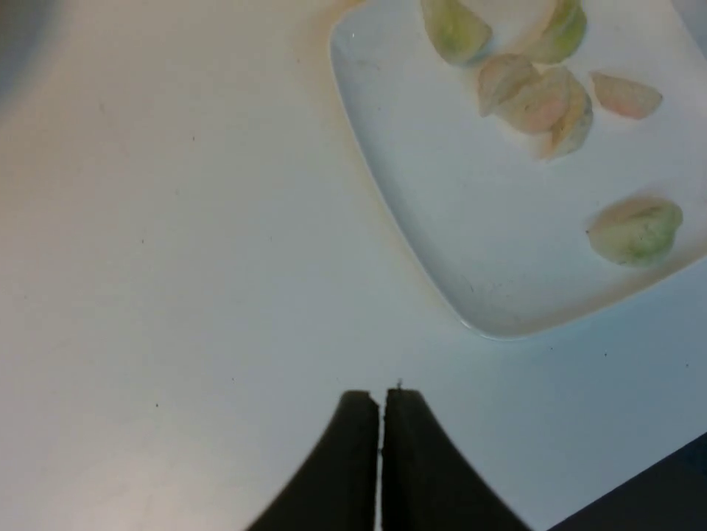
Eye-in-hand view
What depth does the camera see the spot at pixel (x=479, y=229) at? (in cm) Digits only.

41.1

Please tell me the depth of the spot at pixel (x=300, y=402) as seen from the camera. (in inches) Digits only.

14.9

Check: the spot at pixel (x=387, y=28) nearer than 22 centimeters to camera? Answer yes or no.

No.

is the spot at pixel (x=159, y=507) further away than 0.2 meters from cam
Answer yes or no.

Yes.

